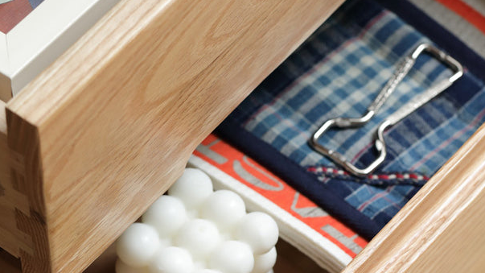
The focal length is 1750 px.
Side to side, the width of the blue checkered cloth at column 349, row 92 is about twelve centimetres.
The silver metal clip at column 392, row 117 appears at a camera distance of eighty-eight centimetres.
